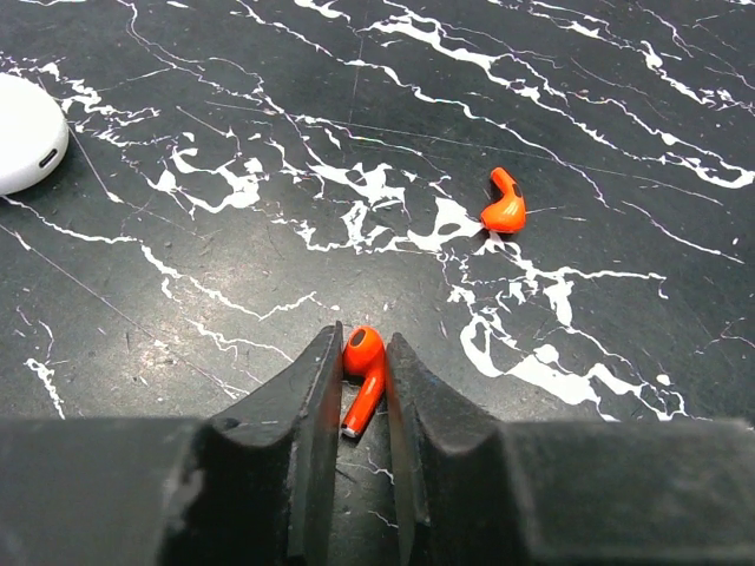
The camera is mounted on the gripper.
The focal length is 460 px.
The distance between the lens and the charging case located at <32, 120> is 16 centimeters.
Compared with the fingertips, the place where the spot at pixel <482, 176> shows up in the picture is higher.
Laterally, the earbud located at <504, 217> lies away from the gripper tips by 5 centimeters right.
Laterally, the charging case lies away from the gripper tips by 12 centimeters left.
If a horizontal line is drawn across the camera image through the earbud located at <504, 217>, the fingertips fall below it.
